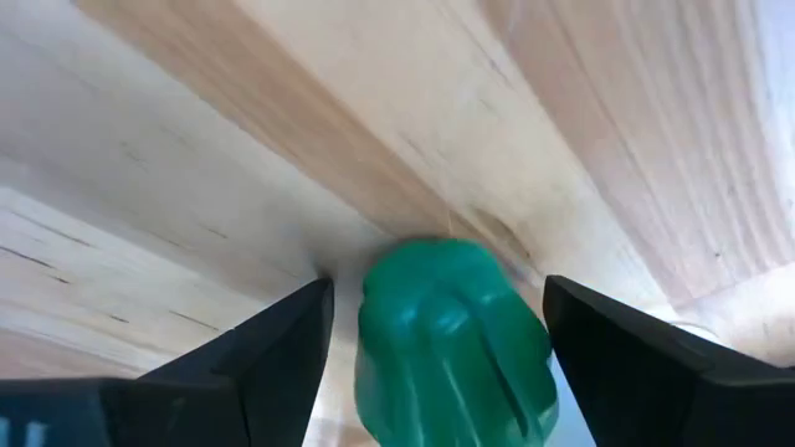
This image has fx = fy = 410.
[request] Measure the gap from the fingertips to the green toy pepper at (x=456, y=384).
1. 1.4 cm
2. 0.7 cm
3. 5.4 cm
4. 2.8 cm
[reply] 4. 2.8 cm
